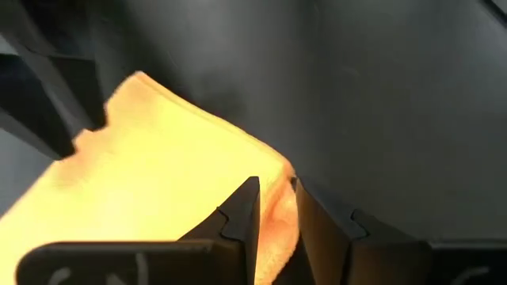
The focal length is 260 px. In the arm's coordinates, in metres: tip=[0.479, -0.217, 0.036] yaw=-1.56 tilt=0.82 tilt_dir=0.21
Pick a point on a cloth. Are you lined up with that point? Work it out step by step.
Cloth: at (155, 169)
Going straight down, the gripper lands at: (287, 206)
Gap right in the picture ≈ -0.083 m
Gap up in the picture ≈ 0.028 m
Picture right, in the arm's axes = (cos(yaw), sin(yaw)) = (cos(-1.56), sin(-1.56)) = (0.011, -1.000)
Picture up, in the arm's axes = (-sin(yaw), cos(yaw)) = (1.000, 0.011)
Move = gap right × picture right + gap up × picture up = -0.083 × (0.011, -1.000) + 0.028 × (1.000, 0.011) = (0.027, 0.083) m
Target = tip + move = (0.479, -0.217) + (0.027, 0.083) = (0.506, -0.134) m
Length of the move = √(0.027² + 0.083²) = 0.087 m
Lined up (within 0.02 m)? 0.087 ≥ 0.02, so no
